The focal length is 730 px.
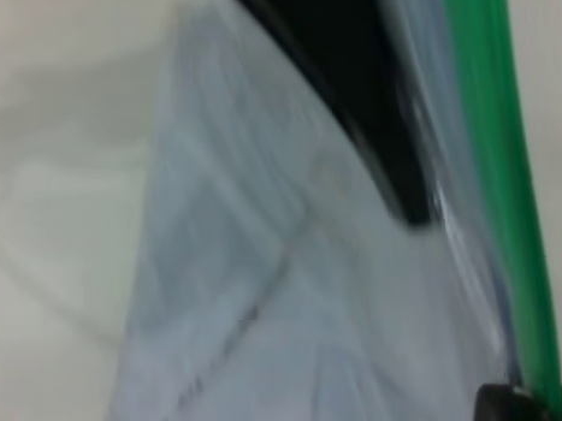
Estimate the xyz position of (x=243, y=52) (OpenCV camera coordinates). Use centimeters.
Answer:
(-1.9, -8.1, 38.1)

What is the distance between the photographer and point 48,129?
1.247 feet

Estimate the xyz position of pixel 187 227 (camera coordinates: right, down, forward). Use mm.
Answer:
(-43, 8, 330)

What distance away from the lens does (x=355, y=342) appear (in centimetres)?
29.9

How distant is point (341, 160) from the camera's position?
0.345 metres

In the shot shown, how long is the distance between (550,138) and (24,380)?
0.273 m

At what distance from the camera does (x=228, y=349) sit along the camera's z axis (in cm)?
29.7

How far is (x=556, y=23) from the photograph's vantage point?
1.317 feet

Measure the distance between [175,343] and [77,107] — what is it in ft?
0.500

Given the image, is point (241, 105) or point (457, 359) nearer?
point (457, 359)

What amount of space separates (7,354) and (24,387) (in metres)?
0.018

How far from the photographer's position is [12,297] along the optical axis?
33.7 centimetres

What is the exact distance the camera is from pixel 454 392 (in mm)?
289

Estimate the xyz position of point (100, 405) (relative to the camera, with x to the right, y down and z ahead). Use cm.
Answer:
(-7.4, 8.0, 29.6)

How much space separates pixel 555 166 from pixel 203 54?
0.182m

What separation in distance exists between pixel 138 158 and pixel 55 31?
106 mm

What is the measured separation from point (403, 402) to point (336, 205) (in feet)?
0.305

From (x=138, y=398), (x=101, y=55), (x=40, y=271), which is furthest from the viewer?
(x=101, y=55)

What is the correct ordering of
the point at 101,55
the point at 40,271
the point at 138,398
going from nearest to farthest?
the point at 138,398 < the point at 40,271 < the point at 101,55

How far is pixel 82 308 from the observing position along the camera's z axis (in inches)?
13.11

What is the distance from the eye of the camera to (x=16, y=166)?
0.370 meters

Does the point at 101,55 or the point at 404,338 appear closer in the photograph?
the point at 404,338

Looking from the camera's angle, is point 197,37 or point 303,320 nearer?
point 303,320
